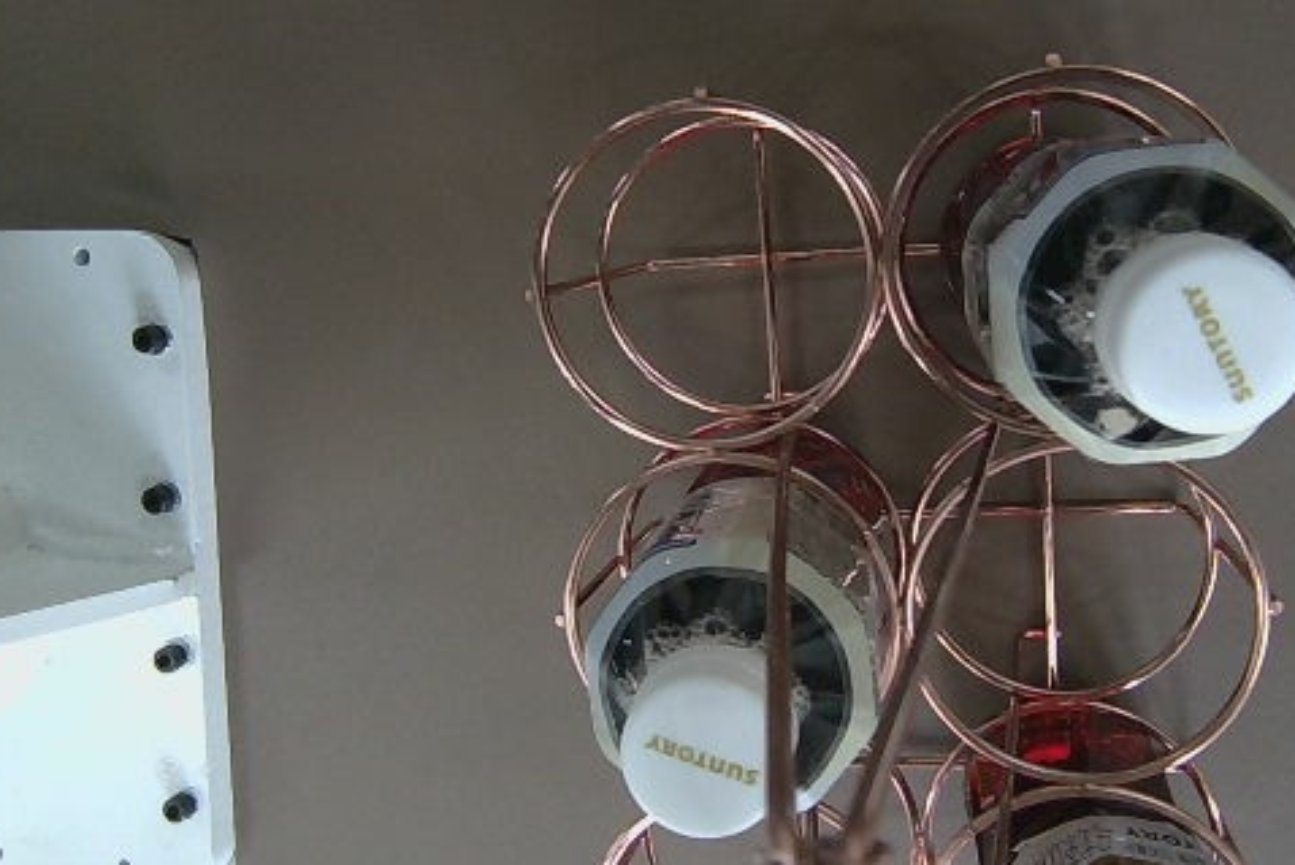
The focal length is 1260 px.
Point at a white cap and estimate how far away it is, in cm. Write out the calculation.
Pixel: (1204, 329)
Endpoints: (1124, 260), (1282, 405)
Apparent size = sqrt((1282 - 1124)**2 + (405 - 260)**2) = 214 px
True size ~ 3.3 cm
Depth = focal length * true size / apparent size = 1260 * 3.3 / 214 = 19.4 cm
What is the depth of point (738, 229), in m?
0.428
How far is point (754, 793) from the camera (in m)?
0.217
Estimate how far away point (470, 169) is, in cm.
44.5
